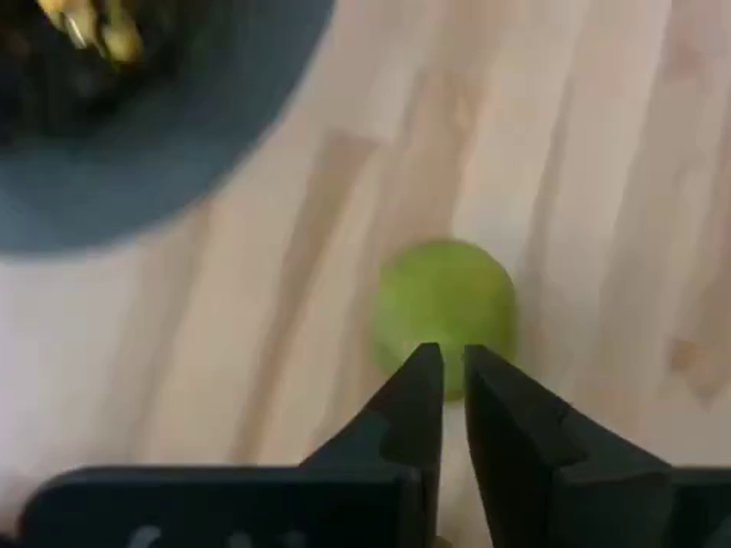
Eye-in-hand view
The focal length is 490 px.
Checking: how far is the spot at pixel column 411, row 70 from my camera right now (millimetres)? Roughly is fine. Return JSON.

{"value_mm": 286}

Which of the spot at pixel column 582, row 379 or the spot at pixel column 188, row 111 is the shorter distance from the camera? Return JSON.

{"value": "spot at pixel column 582, row 379"}

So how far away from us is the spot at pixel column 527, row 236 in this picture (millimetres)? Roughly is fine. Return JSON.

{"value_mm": 269}

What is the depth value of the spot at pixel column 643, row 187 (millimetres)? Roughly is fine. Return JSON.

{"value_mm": 261}

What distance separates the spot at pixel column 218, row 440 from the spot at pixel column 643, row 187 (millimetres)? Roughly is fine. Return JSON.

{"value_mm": 277}

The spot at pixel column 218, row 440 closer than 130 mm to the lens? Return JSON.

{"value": false}

